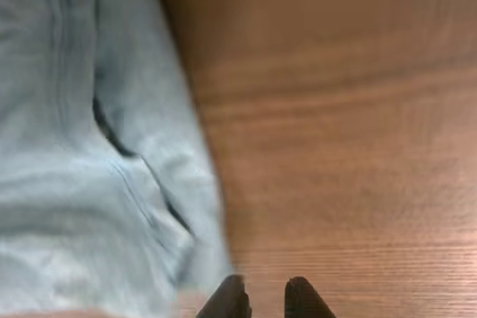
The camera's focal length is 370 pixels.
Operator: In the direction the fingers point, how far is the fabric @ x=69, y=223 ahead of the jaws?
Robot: about 0.124 m
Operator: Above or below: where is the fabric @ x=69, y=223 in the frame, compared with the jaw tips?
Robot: above
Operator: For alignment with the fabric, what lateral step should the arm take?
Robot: left: 0.127 m
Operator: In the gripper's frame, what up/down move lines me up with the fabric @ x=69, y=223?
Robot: down: 0.064 m
